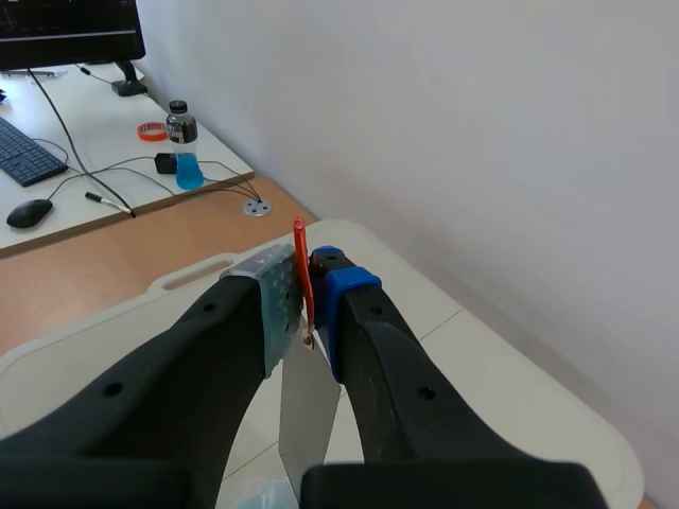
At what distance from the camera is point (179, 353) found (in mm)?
73

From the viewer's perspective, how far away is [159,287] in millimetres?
565

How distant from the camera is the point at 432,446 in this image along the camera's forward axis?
0.06 metres

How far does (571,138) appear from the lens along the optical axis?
1.754ft

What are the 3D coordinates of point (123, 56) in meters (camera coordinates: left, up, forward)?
(0.682, 0.603, 1.260)

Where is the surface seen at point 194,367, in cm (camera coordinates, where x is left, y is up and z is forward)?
(2.8, -2.1, 7.6)

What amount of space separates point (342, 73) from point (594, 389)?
0.71 meters

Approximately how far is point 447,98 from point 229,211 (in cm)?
62.3

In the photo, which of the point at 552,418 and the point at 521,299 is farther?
the point at 521,299

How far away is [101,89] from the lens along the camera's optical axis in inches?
57.64

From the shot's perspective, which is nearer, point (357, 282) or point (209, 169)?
point (357, 282)

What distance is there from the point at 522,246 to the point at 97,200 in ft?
3.15

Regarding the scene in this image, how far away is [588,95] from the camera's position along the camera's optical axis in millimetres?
501

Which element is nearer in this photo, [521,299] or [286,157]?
[521,299]

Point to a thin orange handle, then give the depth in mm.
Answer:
(303, 275), 123 mm

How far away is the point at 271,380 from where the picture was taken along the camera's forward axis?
48.2cm

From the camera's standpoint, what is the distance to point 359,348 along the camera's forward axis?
8.8cm

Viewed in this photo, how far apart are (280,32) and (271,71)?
10.1 centimetres
